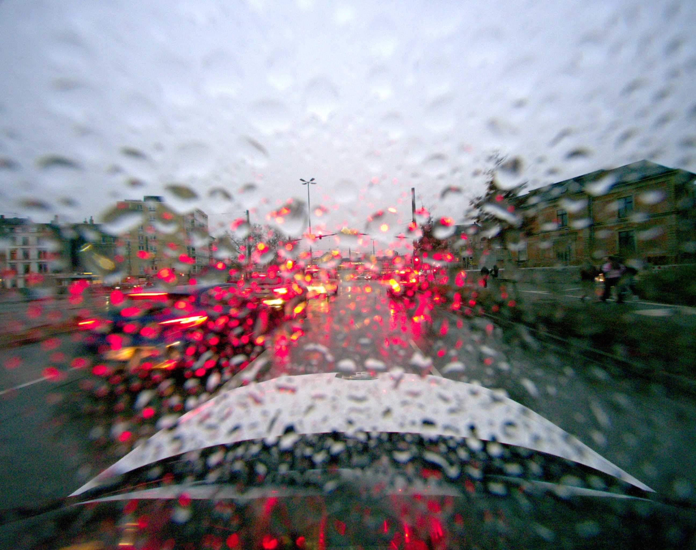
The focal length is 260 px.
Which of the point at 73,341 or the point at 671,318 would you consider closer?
the point at 73,341

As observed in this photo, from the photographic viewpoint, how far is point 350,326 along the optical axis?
301 inches

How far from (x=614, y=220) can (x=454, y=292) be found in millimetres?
9186

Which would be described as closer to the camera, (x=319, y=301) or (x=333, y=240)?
(x=319, y=301)

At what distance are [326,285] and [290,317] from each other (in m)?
8.33

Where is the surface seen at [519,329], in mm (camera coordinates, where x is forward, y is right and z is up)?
(6836, 4388, -1458)

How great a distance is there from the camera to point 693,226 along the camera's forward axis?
12.4ft

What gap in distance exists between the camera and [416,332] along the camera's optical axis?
28.3 meters

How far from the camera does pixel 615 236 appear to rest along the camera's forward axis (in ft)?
13.8

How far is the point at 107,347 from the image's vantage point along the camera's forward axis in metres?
3.40

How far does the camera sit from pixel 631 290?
4.10m

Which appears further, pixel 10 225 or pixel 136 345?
pixel 10 225

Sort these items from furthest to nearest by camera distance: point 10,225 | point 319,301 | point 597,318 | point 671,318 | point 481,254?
point 10,225
point 481,254
point 319,301
point 597,318
point 671,318

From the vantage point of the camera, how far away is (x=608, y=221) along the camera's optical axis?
168 inches

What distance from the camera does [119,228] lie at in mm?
68339

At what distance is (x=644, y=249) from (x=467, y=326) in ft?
13.3

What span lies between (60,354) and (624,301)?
792 cm

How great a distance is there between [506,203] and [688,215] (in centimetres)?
608

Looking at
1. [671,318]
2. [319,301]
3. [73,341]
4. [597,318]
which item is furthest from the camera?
[319,301]

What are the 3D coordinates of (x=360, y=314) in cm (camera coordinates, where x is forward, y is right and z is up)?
(985, 28, -154)

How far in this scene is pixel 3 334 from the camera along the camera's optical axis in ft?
24.9

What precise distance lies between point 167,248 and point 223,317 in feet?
270

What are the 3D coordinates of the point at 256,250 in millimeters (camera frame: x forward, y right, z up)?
(27437, -10162, 2326)
